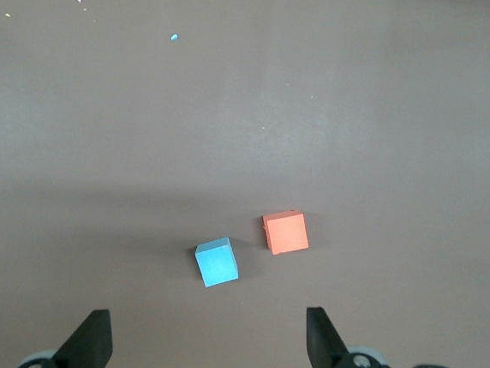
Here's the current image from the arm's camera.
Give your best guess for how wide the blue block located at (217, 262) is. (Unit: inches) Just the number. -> 2.4
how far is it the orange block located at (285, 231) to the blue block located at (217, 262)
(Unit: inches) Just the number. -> 5.0
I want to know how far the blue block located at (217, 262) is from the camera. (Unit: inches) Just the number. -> 22.0
